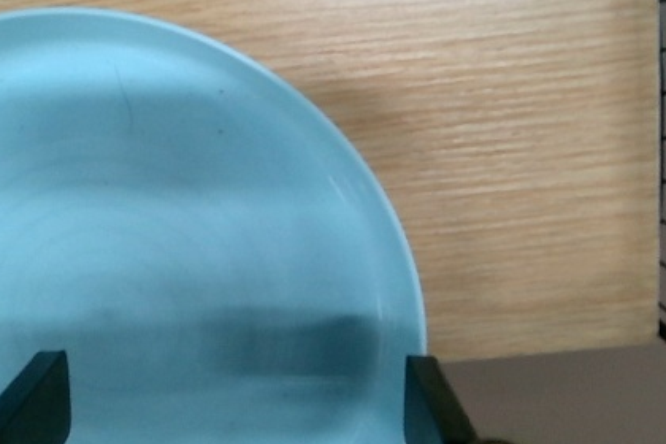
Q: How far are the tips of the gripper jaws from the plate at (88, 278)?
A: 55 mm
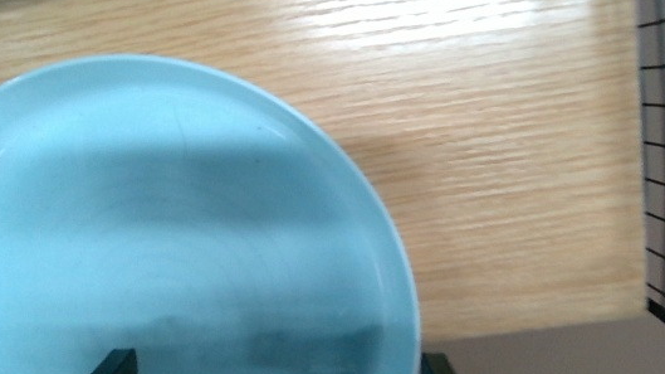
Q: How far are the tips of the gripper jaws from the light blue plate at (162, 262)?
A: 56 mm
